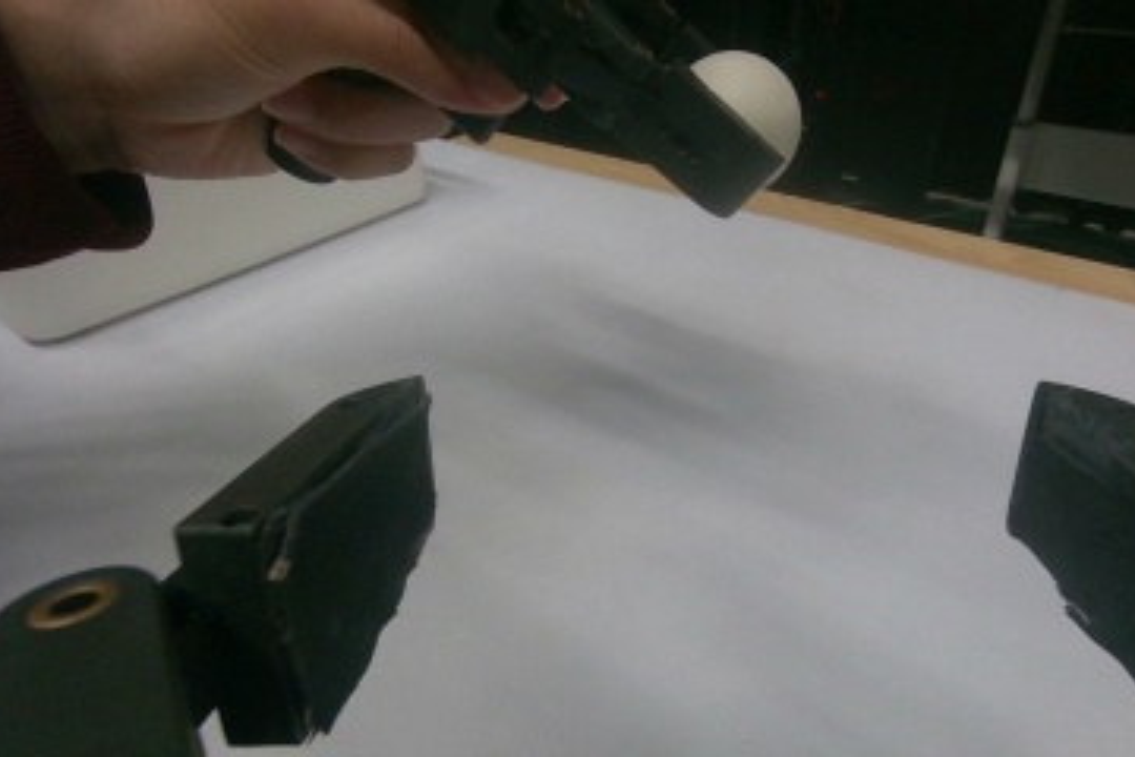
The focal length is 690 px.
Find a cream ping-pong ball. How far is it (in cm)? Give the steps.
Pixel: (742, 77)
Edge pixels: (723, 51), (792, 149)
Span in pixels = sqrt((792 - 723)**2 + (149 - 51)**2) = 120 px
Actual span ~ 3.4 cm
Distance from the camera = focal length * actual span / span in pixels = 690 * 3.4 / 120 = 19.6 cm
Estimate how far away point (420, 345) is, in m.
0.358
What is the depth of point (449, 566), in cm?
24.0
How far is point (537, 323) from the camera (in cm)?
37.4
